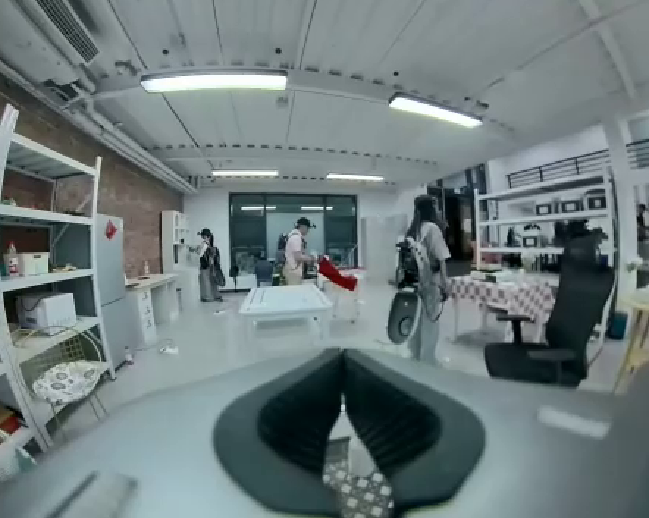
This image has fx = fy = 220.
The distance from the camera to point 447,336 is 2.43 m.
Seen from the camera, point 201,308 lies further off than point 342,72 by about 2.27 m.
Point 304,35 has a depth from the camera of 1.31 m.
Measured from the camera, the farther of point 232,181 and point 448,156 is point 232,181.
